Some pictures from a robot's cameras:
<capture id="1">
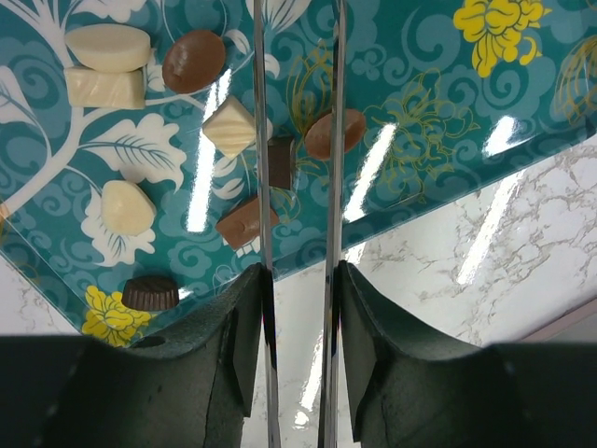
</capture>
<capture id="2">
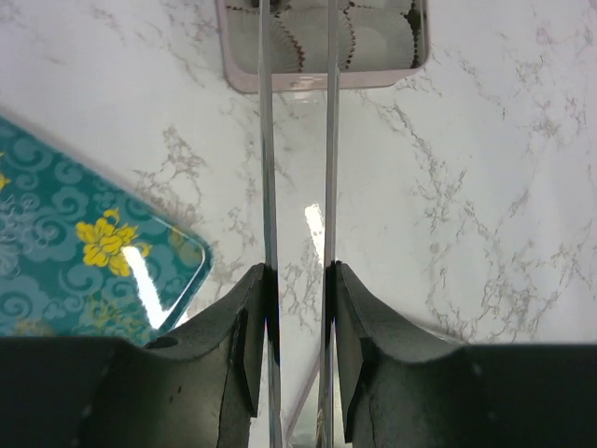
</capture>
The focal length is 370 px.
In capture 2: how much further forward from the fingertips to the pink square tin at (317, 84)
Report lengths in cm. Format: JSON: {"value_cm": 23.9}
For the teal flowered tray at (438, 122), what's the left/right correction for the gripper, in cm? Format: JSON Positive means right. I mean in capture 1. {"right_cm": 8.4}
